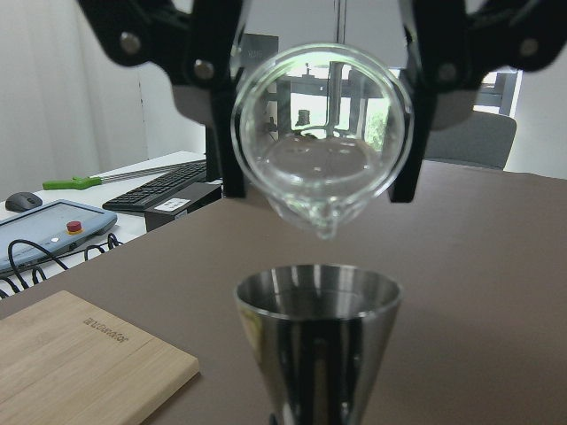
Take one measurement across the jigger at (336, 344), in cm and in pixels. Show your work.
Physical size ≈ 3.9 cm
Edges: (249, 344), (386, 344)
Apparent size = 386 - 249 = 137 px
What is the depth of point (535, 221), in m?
0.806
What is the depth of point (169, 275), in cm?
60.3
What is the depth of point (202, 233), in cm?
74.1
